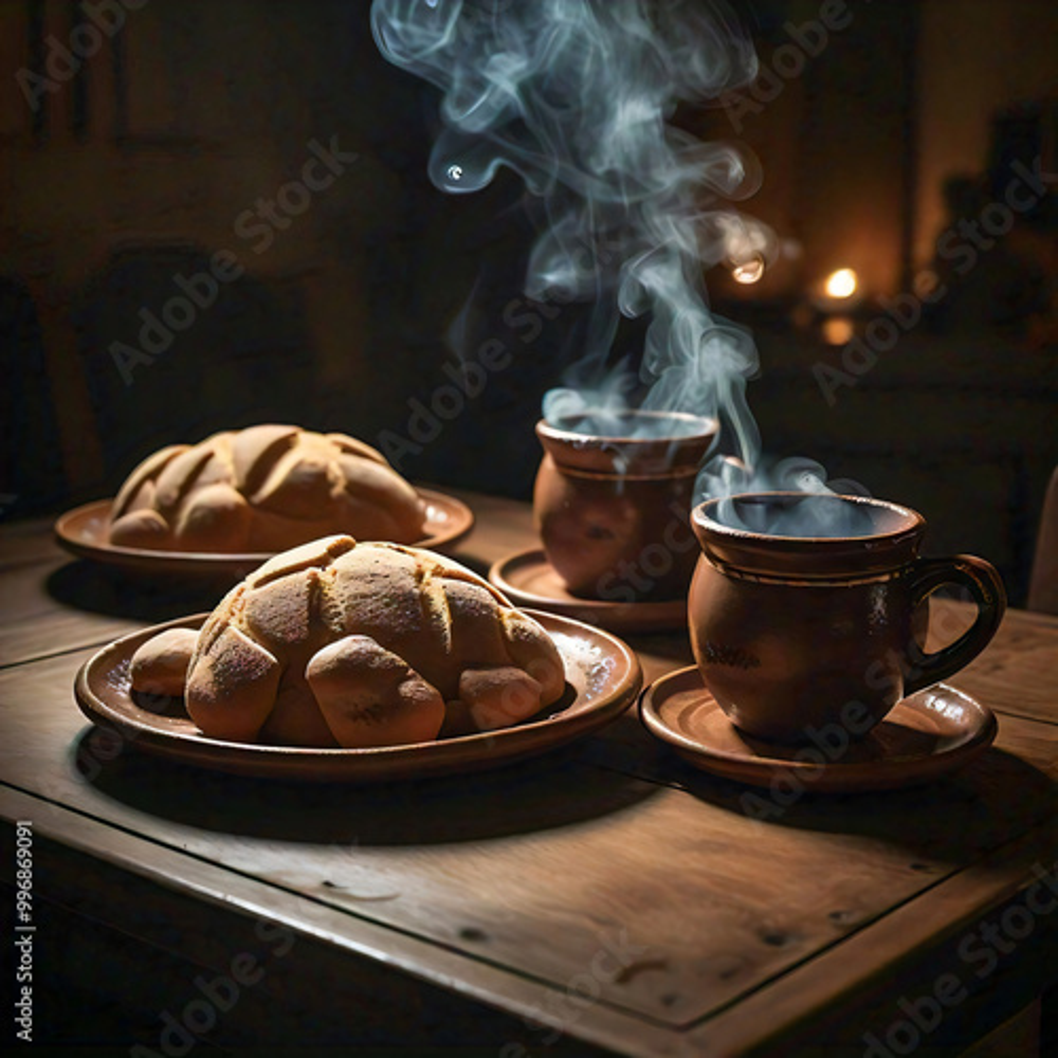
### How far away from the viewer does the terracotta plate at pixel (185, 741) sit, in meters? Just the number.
0.80

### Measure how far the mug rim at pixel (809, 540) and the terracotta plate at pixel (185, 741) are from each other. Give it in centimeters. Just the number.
25

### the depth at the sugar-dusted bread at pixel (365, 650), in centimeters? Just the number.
81

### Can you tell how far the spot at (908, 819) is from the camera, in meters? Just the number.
0.79

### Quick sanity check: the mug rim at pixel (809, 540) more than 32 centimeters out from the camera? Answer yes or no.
yes

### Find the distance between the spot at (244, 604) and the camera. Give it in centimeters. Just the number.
85

